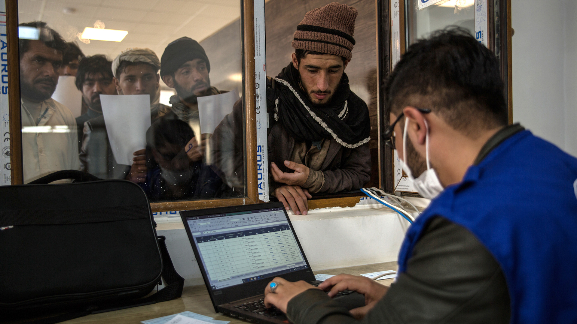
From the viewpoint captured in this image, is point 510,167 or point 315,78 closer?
point 510,167

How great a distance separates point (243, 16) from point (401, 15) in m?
0.74

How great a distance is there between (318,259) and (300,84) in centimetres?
88

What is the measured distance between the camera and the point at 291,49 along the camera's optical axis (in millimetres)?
2904

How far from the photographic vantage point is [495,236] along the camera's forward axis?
476mm

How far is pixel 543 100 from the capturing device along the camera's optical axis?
1993 millimetres

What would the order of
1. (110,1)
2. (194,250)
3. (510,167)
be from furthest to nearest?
(110,1) > (194,250) > (510,167)

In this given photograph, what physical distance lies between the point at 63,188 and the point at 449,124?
0.90m

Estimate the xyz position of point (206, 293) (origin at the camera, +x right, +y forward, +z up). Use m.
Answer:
(-0.23, 1.11, -0.38)

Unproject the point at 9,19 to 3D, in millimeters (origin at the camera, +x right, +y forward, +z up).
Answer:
(-836, 1165, 426)

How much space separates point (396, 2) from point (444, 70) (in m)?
1.27

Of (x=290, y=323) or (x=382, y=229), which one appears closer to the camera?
(x=290, y=323)

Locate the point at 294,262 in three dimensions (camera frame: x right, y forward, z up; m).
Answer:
(0.02, 1.13, -0.29)

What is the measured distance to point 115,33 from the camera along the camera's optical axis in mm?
1467

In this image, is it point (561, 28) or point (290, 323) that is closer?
point (290, 323)

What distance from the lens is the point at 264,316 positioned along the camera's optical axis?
0.83m

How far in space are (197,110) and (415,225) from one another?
3.74ft

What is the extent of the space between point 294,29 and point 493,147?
236 centimetres

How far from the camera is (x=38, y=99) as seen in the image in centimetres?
128

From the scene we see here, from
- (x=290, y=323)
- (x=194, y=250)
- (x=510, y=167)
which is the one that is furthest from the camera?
(x=194, y=250)

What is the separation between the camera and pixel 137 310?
930mm

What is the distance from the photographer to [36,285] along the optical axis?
2.76ft

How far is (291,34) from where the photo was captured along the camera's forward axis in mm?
2852
